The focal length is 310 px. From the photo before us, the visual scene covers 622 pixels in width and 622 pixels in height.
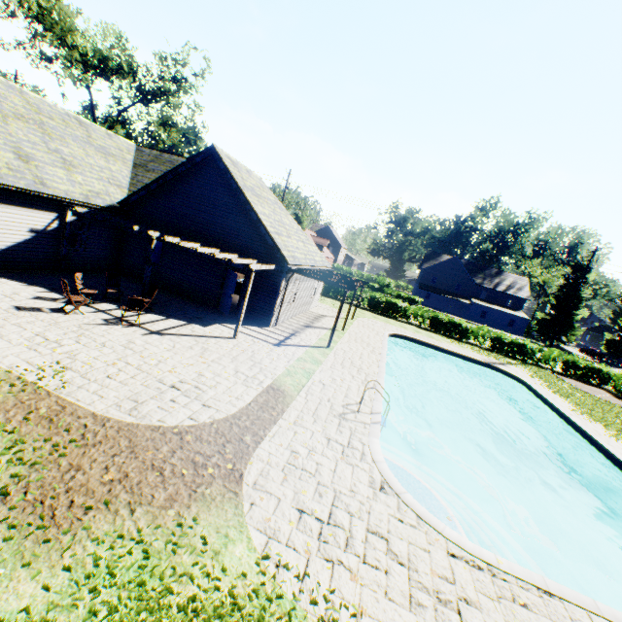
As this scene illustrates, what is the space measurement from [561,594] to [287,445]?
5561mm

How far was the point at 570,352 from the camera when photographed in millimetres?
48094

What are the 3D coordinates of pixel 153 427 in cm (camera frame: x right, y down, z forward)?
(-333, 245, 656)

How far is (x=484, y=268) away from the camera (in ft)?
217

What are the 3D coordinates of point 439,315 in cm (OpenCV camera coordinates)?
(1298, 44, 3134)

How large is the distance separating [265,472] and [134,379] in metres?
4.33

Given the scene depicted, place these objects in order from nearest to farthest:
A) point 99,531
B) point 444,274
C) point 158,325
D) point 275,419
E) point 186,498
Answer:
point 99,531
point 186,498
point 275,419
point 158,325
point 444,274

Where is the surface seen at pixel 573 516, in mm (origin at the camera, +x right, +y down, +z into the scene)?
(10058, 7864, 11898)

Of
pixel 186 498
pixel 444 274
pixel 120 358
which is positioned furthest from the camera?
pixel 444 274

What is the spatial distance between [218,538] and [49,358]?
6506mm

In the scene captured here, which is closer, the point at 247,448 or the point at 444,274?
the point at 247,448

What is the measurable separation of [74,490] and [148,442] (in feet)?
4.68

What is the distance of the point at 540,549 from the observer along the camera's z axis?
9453 mm

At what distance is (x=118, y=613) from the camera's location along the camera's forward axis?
11.5 ft

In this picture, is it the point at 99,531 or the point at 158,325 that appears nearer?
the point at 99,531

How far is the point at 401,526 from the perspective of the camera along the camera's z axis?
593 cm

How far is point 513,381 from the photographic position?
22375 mm

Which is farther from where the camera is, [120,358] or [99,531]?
[120,358]

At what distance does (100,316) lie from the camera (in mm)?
11234

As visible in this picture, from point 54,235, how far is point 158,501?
14.8 meters

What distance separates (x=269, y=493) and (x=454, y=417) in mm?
16299

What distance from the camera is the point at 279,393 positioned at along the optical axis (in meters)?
9.60

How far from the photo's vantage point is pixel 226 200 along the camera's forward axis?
51.7 feet
